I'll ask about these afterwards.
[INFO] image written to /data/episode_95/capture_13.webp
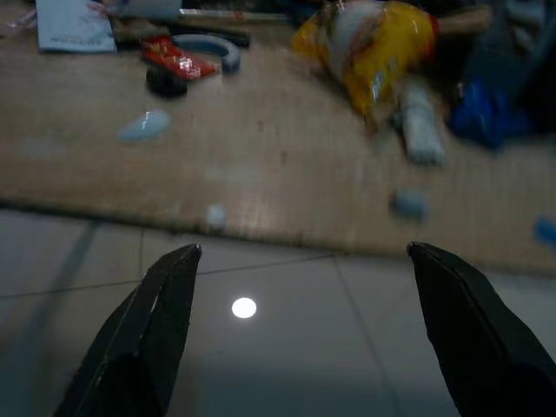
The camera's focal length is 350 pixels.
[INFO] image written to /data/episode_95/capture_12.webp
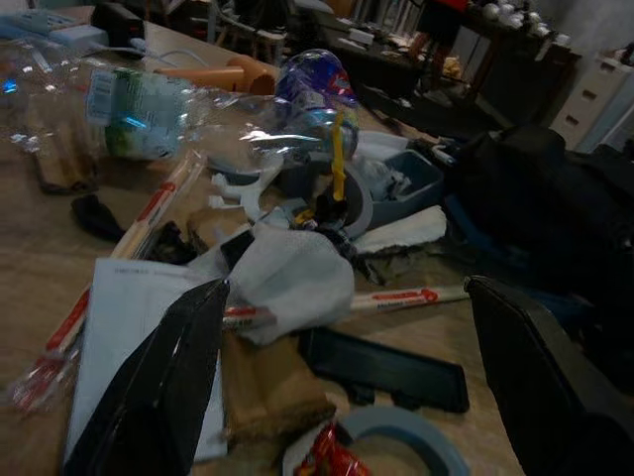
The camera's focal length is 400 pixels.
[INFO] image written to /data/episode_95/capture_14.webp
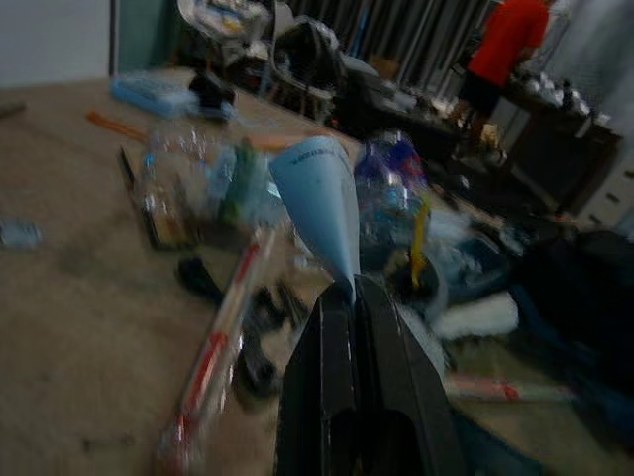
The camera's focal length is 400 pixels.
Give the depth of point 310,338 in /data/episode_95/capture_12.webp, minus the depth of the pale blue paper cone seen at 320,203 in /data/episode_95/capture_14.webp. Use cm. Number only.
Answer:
9.8
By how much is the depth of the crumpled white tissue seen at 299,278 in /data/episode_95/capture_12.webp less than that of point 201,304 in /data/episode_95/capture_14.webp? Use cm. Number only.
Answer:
5.7
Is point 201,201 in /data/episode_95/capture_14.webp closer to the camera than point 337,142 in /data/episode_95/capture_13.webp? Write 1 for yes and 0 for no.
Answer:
0
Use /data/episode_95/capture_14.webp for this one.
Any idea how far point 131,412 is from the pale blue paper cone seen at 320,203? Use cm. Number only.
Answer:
13.9
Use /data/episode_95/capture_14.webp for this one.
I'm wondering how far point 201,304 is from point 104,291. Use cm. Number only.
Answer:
5.4
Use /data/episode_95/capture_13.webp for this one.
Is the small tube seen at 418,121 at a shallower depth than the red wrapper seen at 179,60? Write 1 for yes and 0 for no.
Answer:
1
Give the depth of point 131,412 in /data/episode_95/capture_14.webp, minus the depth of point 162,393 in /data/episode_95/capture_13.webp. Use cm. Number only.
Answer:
10.5
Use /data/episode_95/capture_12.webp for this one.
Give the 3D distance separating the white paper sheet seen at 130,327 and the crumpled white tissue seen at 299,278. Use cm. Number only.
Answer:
7.6
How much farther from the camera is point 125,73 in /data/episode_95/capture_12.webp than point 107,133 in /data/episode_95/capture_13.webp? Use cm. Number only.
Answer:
3.8
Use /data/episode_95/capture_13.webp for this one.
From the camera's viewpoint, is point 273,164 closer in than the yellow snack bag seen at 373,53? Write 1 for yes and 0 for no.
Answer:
1
